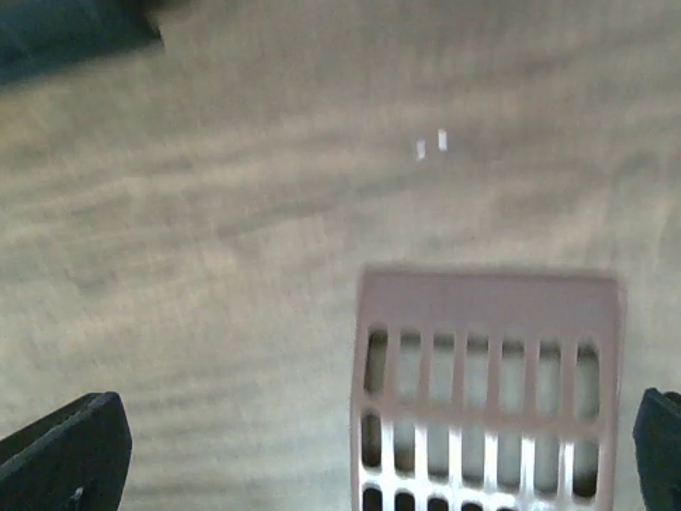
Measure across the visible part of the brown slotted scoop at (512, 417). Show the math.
Actual size ≈ 8.6 cm
Edges: (352, 414), (617, 420)
Size in pixels = sqrt((617 - 352)^2 + (420 - 414)^2) = 265 px
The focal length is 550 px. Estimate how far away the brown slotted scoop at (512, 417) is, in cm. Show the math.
Distance = focal length * actual size / size in pixels = 550 * 8.6 / 265 = 17.8 cm
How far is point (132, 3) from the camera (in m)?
0.172
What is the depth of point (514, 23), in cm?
16.9
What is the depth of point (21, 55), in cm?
17.7
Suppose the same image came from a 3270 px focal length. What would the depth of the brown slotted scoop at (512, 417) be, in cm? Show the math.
Distance = focal length * actual size / size in pixels = 3270 * 8.6 / 265 = 106.1 cm
